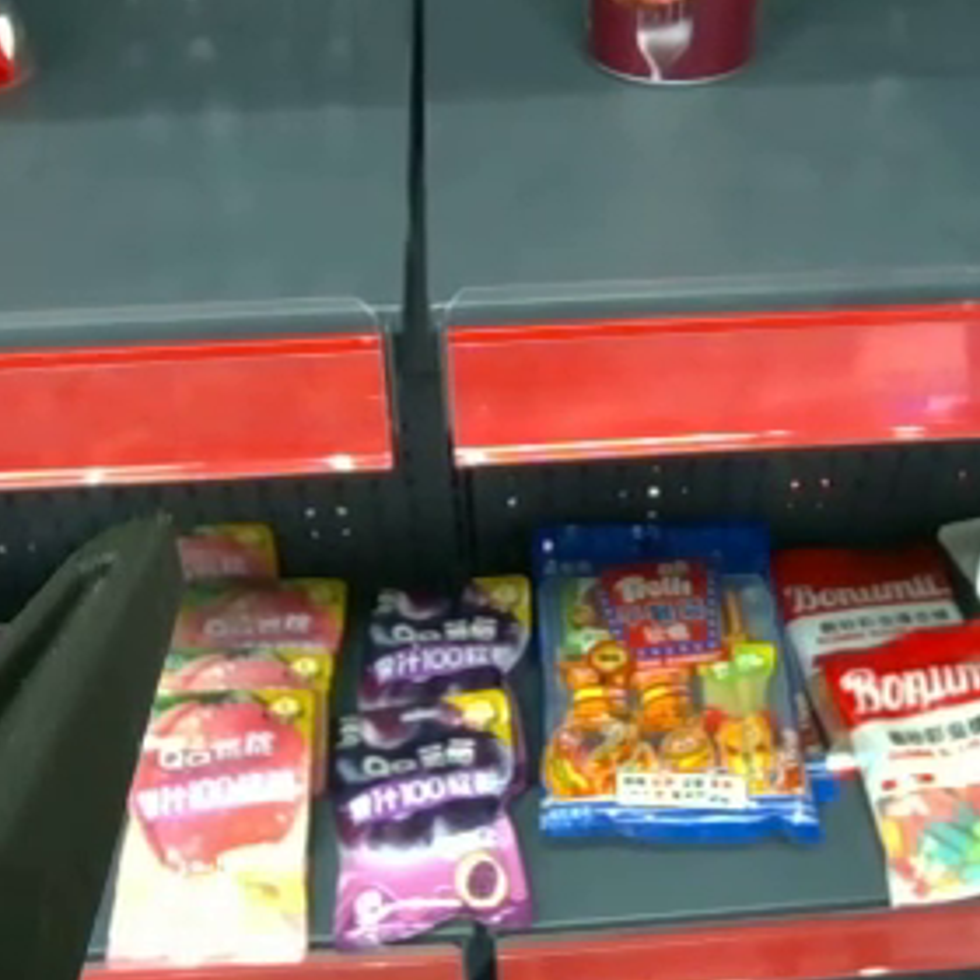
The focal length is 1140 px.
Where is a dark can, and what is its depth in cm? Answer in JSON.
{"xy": [666, 26], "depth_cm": 39.6}
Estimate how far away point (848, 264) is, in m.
0.323
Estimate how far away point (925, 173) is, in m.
0.362
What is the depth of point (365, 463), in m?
0.323
